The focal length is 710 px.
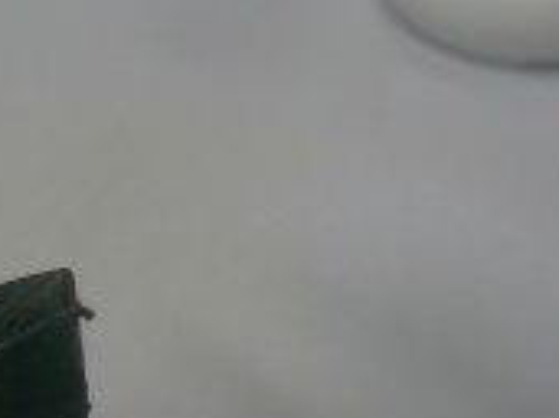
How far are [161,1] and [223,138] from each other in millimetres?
89

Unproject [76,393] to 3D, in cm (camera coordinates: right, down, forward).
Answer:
(-2.3, 2.2, 8.4)

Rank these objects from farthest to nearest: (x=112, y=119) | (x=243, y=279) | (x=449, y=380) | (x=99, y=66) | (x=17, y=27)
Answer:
(x=17, y=27), (x=99, y=66), (x=112, y=119), (x=243, y=279), (x=449, y=380)

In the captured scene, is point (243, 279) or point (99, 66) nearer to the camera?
point (243, 279)

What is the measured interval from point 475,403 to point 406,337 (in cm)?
2.3

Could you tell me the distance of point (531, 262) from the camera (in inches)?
6.79

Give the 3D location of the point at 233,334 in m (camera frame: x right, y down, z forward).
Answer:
(-0.011, 0.031, 0.175)

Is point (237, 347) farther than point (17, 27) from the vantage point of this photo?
No

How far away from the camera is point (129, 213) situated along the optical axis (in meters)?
0.210

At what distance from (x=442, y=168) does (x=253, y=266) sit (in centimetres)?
6.1

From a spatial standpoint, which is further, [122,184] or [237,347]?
[122,184]

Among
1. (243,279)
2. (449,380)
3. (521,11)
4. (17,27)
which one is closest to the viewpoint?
(449,380)

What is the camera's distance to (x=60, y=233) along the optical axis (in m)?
0.209

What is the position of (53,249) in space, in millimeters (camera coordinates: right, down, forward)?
(-62, 12, 205)

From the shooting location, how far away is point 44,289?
8.4 cm

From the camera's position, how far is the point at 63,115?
0.812 feet

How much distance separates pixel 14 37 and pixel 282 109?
0.392 ft

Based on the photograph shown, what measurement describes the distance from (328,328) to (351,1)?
142mm

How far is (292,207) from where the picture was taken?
0.201m

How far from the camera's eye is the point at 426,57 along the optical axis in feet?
0.773

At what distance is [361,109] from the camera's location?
0.224 metres

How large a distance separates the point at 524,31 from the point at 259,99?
0.085m

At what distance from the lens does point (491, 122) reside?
210 mm
